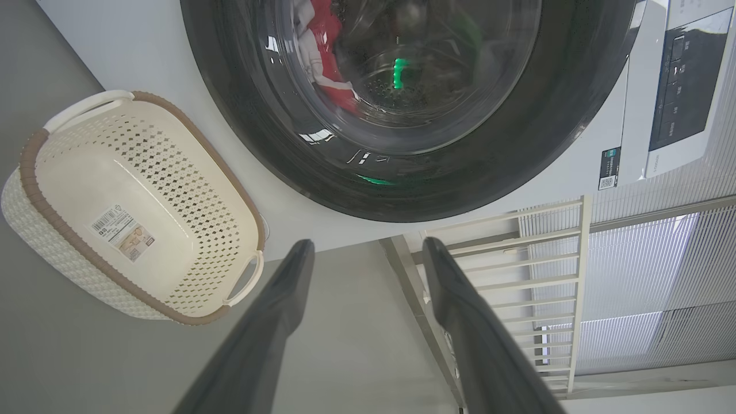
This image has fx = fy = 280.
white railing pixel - column 554, row 280
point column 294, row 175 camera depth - 39.3 cm.
